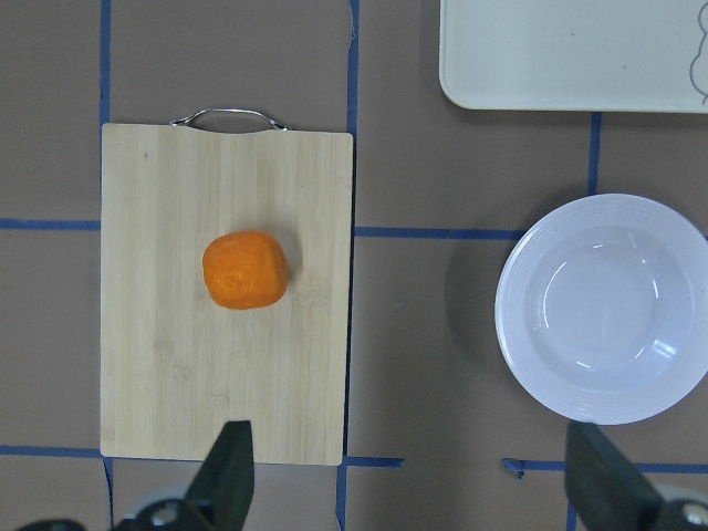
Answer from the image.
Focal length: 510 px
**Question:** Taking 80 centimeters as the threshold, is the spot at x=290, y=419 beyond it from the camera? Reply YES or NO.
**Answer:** NO

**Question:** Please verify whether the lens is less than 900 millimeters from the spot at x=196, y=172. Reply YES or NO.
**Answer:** YES

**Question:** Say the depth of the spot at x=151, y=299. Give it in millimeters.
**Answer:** Approximately 466 millimeters.

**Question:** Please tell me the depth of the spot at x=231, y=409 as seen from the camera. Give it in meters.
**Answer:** About 0.482 meters from the camera.

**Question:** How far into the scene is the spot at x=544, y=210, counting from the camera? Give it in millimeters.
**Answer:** That's 458 millimeters.

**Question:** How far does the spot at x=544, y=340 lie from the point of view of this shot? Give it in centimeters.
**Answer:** Roughly 45.7 centimeters.

